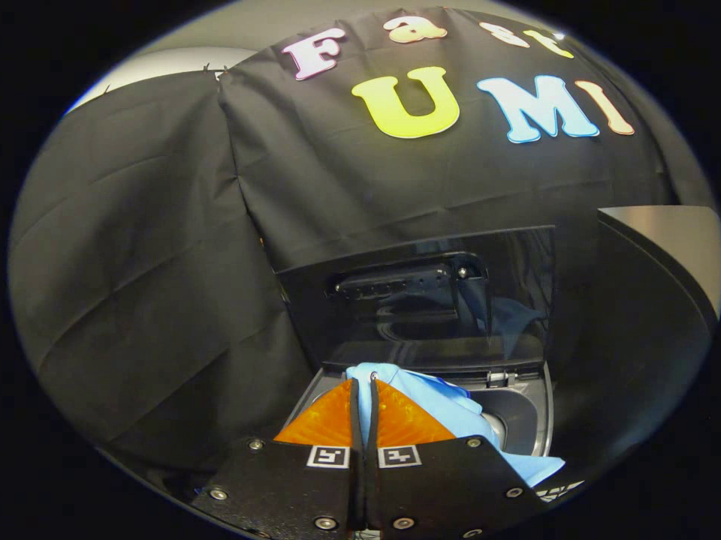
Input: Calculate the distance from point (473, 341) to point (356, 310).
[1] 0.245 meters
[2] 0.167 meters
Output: [2]
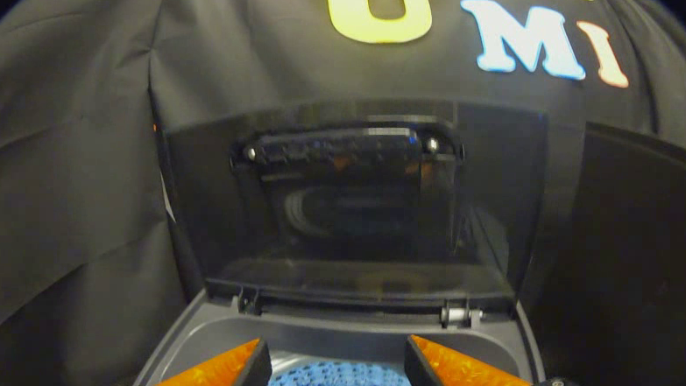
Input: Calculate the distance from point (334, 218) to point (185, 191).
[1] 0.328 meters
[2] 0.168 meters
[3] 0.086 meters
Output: [2]
